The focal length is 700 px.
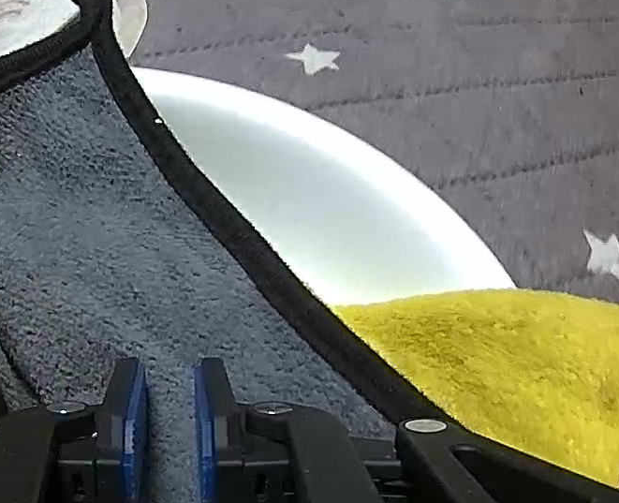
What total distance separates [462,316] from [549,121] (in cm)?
17.5

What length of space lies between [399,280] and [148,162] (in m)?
0.075

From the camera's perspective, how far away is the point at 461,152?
284 mm

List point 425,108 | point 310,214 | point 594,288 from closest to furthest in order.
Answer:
1. point 310,214
2. point 594,288
3. point 425,108

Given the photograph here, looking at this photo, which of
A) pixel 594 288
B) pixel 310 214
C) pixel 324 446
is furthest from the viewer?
pixel 594 288

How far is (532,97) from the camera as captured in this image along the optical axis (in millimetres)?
324

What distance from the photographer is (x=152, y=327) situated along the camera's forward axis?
153 millimetres

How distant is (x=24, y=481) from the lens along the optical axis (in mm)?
70

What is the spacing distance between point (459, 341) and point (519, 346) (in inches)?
0.67

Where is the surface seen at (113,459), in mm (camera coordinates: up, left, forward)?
(-28, 25, 88)

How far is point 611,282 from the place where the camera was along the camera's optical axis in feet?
0.812

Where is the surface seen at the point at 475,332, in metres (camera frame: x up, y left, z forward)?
(-0.020, -0.041, 0.169)

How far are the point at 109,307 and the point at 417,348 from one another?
7.6 cm

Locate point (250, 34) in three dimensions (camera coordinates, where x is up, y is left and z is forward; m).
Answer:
(0.104, 0.026, 0.323)

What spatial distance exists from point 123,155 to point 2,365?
6.8 cm

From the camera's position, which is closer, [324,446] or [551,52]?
[324,446]

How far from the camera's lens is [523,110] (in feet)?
1.033

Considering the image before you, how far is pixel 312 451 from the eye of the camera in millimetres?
87

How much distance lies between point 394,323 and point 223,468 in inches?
3.65

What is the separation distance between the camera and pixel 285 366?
0.152m

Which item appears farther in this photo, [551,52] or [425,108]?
[551,52]

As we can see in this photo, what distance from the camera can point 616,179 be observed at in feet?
0.957

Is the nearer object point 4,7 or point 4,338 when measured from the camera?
point 4,338
